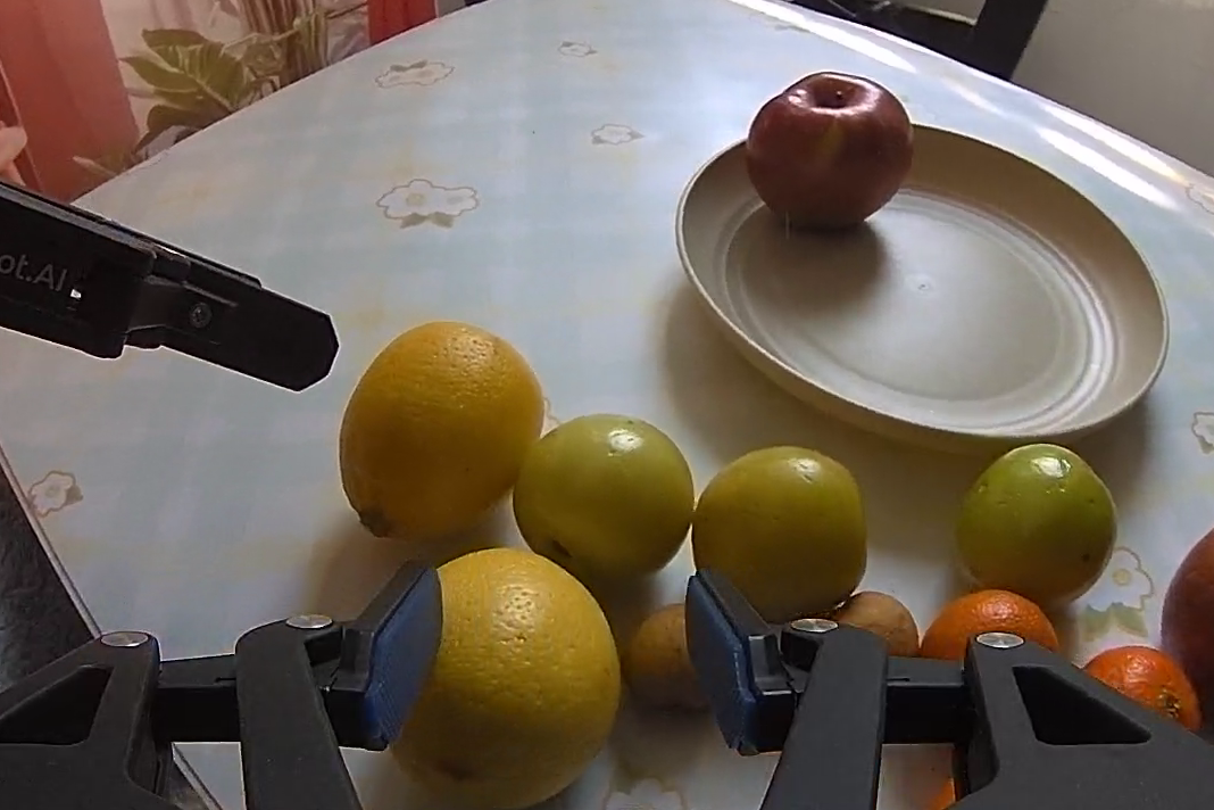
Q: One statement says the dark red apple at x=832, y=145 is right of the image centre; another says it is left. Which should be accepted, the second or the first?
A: the first
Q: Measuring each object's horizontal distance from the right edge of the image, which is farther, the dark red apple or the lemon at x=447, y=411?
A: the lemon
